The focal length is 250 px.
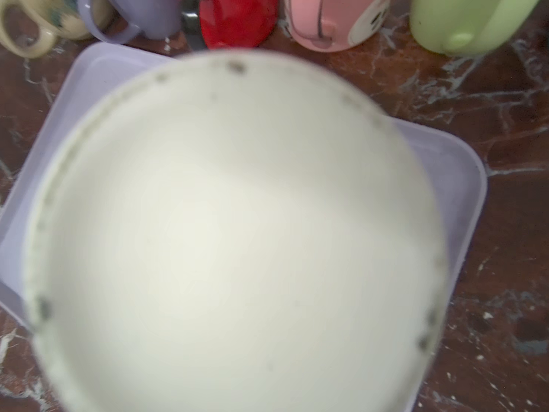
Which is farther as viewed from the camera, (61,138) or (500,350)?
(61,138)

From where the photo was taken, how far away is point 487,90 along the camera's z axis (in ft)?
0.70

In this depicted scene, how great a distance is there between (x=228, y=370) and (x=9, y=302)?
0.28m

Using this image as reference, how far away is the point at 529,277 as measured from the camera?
0.619 ft

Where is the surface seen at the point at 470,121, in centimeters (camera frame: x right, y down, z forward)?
(13.9, -5.8, 21.1)

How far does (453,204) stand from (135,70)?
1.002 feet

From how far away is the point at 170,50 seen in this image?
0.25 meters

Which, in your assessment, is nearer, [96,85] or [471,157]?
[471,157]

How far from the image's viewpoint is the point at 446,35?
7.93 inches

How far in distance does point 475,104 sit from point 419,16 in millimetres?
73

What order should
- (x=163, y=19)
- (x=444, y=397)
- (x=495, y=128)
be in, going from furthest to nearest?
1. (x=163, y=19)
2. (x=495, y=128)
3. (x=444, y=397)

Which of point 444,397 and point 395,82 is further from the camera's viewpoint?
point 395,82

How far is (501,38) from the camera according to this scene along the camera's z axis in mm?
149

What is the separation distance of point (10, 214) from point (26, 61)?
0.629ft

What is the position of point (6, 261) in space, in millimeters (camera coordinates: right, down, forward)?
(-280, 54, 219)

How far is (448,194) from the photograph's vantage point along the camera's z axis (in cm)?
19.9

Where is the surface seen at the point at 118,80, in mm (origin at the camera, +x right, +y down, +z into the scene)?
(-169, -127, 248)

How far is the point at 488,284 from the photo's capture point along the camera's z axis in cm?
18.9

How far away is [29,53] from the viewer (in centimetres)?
22.4

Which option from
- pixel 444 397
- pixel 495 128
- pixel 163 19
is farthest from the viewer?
pixel 163 19

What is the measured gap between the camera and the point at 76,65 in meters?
0.24

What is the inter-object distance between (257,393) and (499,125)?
236 mm

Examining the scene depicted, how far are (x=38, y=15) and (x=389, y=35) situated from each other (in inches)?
12.81
